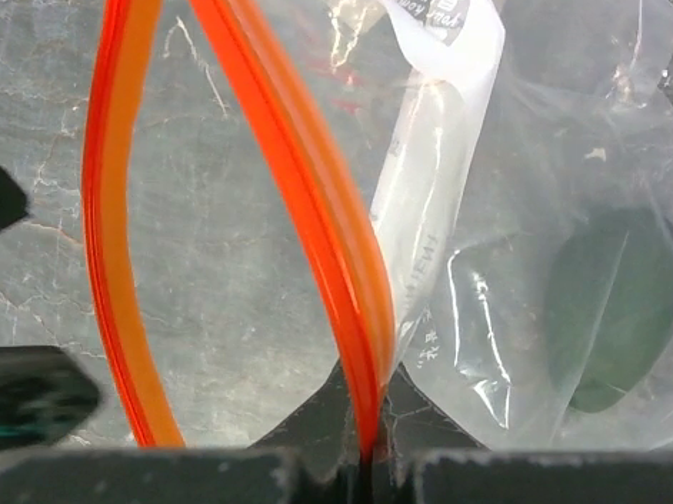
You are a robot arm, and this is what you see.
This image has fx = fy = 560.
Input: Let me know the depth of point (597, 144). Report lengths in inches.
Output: From where the picture was taken, point (597, 144) is about 11.2 in away.
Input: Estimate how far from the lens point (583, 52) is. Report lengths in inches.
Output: Measured from the camera, point (583, 52) is 11.3 in away.
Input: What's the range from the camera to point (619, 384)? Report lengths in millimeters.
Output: Seen from the camera, point (619, 384) lies at a depth of 280 mm.
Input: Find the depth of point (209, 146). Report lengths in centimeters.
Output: From the lens, point (209, 146) is about 34.0 cm away.
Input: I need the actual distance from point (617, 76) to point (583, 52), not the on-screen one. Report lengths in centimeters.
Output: A straight line from point (617, 76) to point (583, 52) would be 2.2 cm long.
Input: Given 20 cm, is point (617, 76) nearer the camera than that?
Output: no
